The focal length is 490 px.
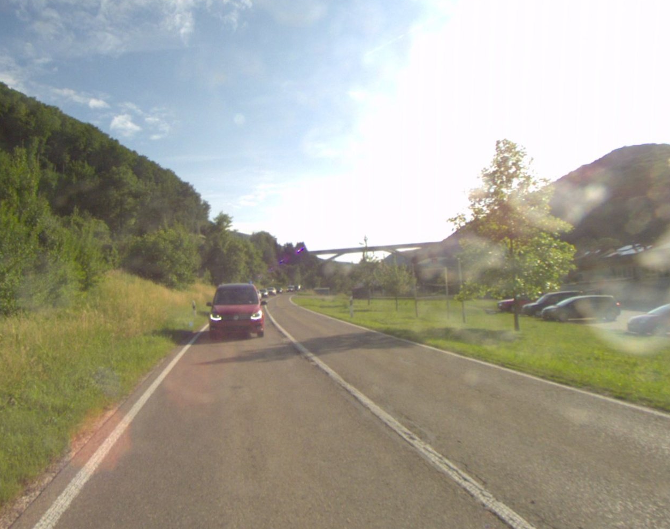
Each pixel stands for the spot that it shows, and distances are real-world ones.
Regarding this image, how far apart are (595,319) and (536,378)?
29879 millimetres

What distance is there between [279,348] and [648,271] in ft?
177

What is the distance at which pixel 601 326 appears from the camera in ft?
100

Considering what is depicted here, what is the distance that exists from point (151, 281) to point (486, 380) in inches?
1251

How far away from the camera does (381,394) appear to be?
7.57 metres

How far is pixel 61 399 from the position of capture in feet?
20.1

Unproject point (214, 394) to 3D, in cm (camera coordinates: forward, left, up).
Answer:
(737, 194, -207)

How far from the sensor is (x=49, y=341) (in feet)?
31.7

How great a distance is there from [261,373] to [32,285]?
11.5 m

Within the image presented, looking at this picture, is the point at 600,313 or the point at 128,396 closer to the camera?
the point at 128,396

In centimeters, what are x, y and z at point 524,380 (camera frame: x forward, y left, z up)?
(893, -302, -198)

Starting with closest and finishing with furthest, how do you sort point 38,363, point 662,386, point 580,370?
1. point 38,363
2. point 662,386
3. point 580,370

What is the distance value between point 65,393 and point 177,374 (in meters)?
2.65

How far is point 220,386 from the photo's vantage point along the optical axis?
315 inches

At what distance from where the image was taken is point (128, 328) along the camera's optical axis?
14808 mm

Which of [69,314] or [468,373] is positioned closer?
[468,373]

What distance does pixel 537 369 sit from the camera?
10134mm

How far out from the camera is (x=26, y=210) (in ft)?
51.7

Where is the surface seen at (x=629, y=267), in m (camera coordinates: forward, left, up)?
(59.51, -29.68, -0.73)

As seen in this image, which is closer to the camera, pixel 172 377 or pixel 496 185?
pixel 172 377

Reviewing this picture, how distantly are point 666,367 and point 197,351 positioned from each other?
10673mm

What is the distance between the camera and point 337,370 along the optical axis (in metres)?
9.66

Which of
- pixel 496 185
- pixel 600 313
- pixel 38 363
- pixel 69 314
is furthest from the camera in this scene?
pixel 600 313
